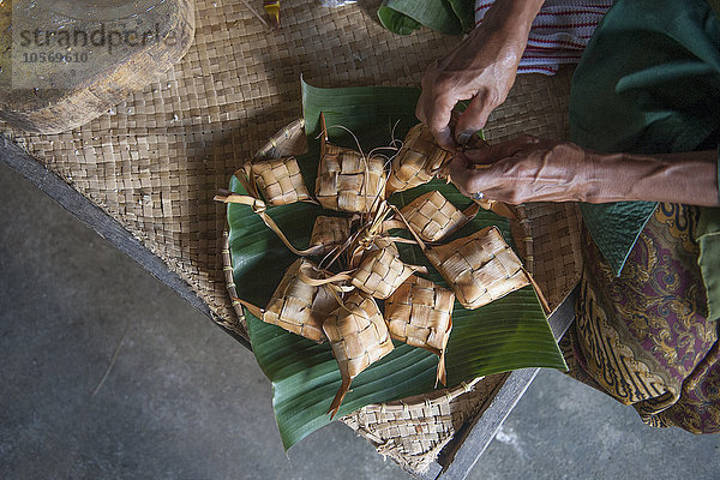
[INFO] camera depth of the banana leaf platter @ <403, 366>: 972 mm
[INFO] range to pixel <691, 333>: 883 mm
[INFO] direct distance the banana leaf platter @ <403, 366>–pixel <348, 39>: 425 mm
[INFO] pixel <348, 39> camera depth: 1070 mm
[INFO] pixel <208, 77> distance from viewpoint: 1059 mm
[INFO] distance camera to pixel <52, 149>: 1036 mm
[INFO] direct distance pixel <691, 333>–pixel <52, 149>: 783 mm
